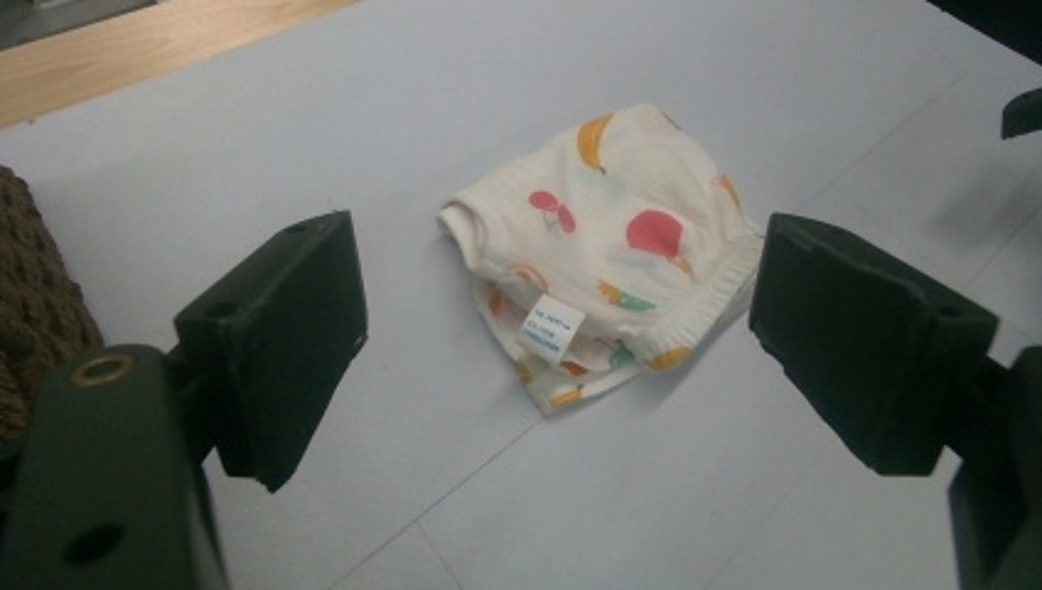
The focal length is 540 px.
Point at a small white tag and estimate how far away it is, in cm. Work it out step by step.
Location: (551, 328)
Opposite edges: (536, 352), (563, 303)
Size in pixels = √((563 - 536)² + (352 - 303)²) = 56 px
Real size ≈ 2.4 cm
Depth = focal length · real size / size in pixels = 540 · 2.4 / 56 = 23.1 cm
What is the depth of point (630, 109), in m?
0.313
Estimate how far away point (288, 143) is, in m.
0.298
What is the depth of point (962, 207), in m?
0.327
